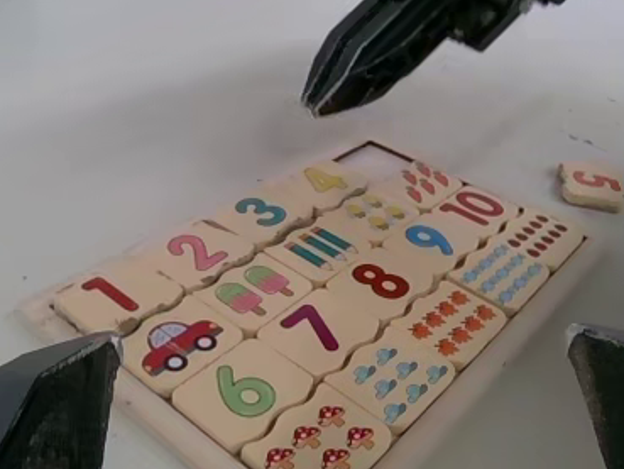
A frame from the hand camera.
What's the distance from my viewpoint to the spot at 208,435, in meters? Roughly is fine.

Its depth is about 0.18 m.

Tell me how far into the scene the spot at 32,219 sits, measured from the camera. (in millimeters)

Estimated at 247 mm.

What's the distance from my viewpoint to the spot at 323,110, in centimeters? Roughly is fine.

The camera is 28 cm from the spot at 323,110.

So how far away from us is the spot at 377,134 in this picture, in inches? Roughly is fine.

The camera is 14 in from the spot at 377,134.

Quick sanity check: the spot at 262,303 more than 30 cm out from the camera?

No.

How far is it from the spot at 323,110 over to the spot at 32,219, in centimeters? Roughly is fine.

roughly 12 cm

